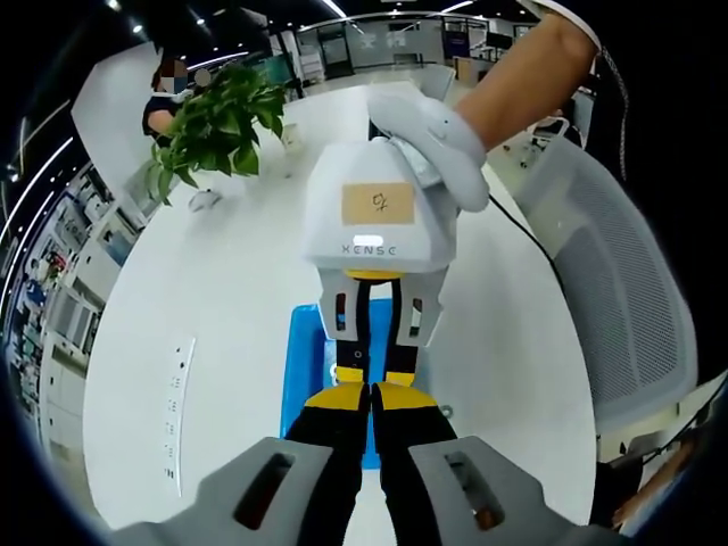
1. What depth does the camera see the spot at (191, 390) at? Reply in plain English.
The distance between the lens and the spot at (191, 390) is 25.8 cm.
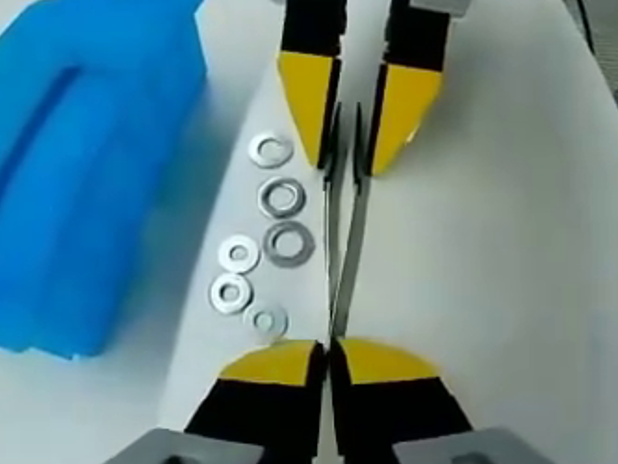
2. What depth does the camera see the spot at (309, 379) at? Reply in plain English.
The distance between the lens and the spot at (309, 379) is 9.7 cm.
